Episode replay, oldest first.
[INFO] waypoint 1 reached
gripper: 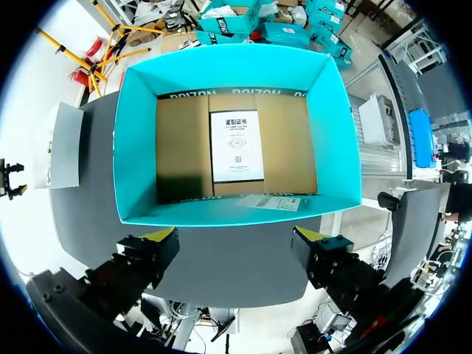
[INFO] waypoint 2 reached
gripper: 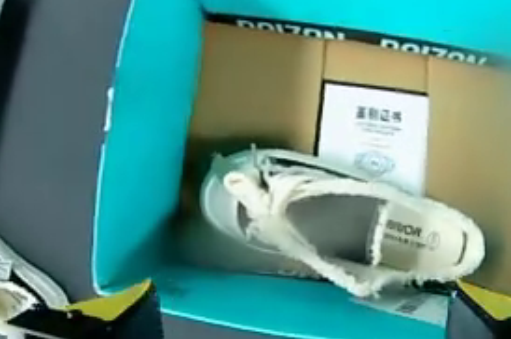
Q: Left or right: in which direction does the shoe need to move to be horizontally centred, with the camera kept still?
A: left
